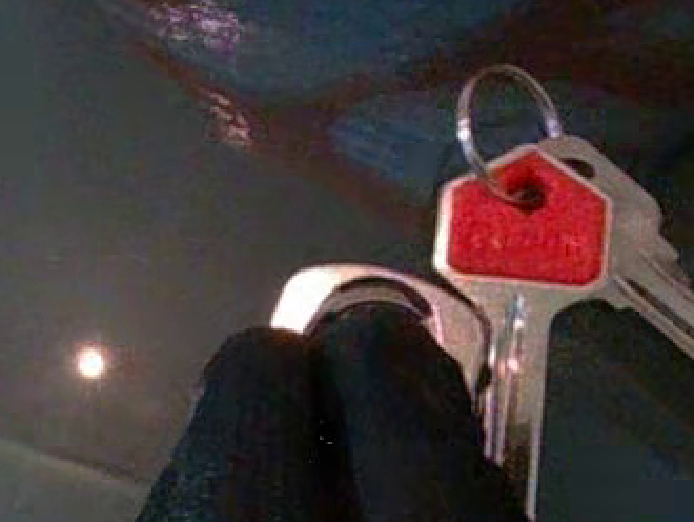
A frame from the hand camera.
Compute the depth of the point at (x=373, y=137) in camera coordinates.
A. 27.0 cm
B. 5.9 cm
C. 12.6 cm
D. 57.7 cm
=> C. 12.6 cm
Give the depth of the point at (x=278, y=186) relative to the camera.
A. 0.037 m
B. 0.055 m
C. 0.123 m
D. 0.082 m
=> C. 0.123 m
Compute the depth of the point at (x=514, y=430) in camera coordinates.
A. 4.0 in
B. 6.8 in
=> A. 4.0 in
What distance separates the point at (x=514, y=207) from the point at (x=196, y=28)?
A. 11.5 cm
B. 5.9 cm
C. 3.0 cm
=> B. 5.9 cm
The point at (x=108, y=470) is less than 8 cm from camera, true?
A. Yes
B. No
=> B. No
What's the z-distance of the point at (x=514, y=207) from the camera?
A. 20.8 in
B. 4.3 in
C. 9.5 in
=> B. 4.3 in
